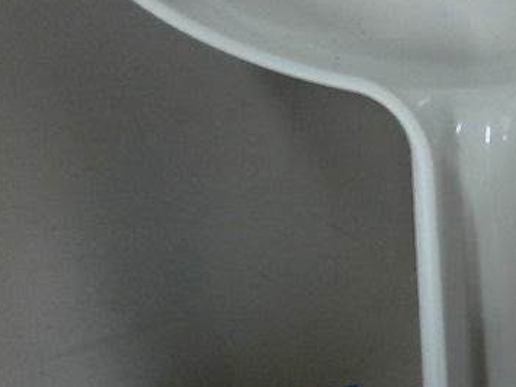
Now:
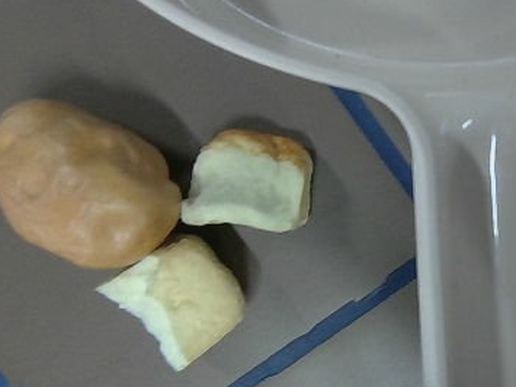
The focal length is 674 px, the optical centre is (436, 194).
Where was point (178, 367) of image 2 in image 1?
out of view
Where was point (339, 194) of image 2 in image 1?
out of view
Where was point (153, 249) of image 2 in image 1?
out of view
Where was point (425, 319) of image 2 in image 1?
moved
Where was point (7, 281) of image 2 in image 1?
out of view
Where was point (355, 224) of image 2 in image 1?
out of view
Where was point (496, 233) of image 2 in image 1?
moved
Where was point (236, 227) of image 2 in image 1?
out of view
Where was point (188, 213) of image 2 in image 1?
out of view
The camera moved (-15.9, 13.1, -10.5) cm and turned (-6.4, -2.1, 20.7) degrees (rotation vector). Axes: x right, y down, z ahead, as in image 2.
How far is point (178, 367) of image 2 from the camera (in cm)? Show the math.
In image 1: out of view, so can't triangulate
Depth by eye ≈ 31.5 cm
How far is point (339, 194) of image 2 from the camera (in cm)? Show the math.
In image 1: out of view, so can't triangulate
Depth by eye ≈ 34.8 cm
